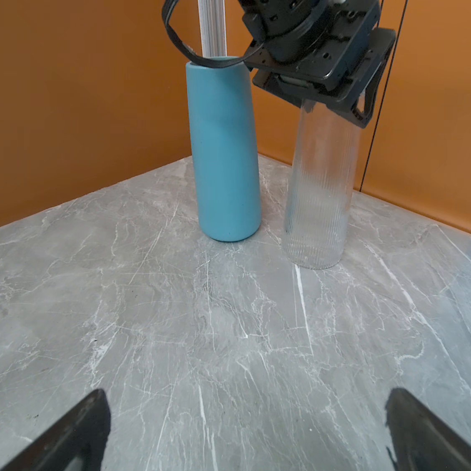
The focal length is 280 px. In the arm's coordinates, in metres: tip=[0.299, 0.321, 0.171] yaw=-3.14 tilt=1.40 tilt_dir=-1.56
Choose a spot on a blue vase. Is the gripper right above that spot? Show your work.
Blue vase: pixel (225, 151)
Where the gripper would land: below the picture
Offset right in the picture ≈ -0.024 m
Offset up in the picture ≈ 0.291 m
Picture right, in the arm's axes = (cos(yaw), sin(yaw)) = (cos(-3.14), sin(-3.14)) = (-1.000, -0.002)
Picture up, in the arm's axes = (-sin(yaw), cos(yaw)) = (0.002, -1.000)
Move = offset right × picture right + offset up × picture up = -0.024 × (-1.000, -0.002) + 0.291 × (0.002, -1.000) = (0.025, -0.291) m
Goal = tip + move = (0.299, 0.321) + (0.025, -0.291) = (0.324, 0.030) m
Distance to move = √(0.025² + (-0.291)²) = 0.292 m
Lined up (within 0.02 m)? 0.292 ≥ 0.02, so no
